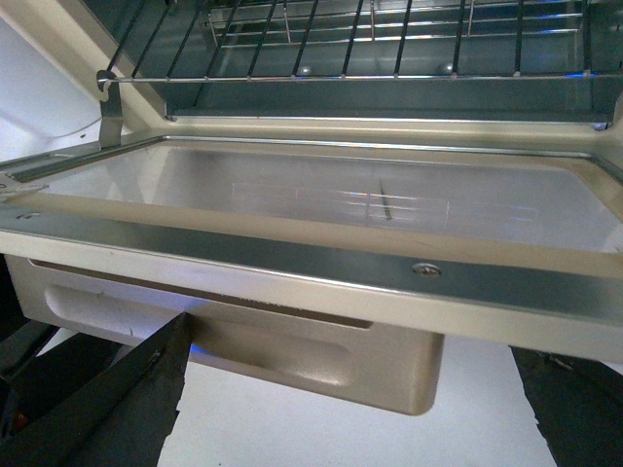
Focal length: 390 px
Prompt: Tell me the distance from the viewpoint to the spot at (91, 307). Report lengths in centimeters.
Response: 11.3 centimeters.

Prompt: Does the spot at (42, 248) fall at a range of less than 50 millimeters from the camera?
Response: No.

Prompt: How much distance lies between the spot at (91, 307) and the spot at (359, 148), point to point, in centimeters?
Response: 14.4 centimeters.

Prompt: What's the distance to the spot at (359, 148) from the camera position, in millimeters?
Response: 203 millimeters.

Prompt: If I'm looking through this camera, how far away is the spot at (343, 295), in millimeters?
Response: 73 millimeters.

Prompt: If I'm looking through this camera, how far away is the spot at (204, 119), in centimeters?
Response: 24.6 centimeters.

